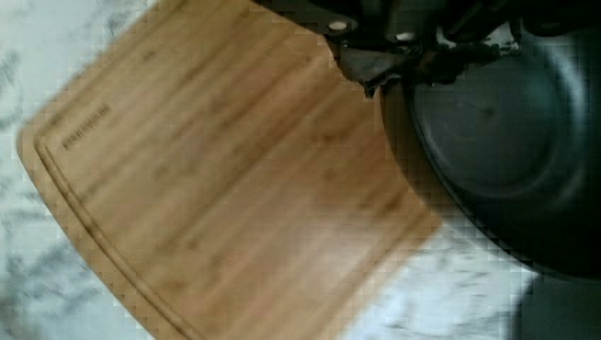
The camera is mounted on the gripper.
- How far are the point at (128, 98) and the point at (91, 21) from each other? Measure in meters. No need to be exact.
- 0.09 m
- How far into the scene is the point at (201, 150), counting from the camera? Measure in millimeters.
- 358 mm
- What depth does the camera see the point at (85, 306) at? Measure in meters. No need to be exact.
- 0.36 m
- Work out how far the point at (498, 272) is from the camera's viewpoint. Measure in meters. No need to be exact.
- 0.35 m
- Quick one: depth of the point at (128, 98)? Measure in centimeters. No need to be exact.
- 37 cm
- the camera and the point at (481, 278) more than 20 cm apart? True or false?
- True
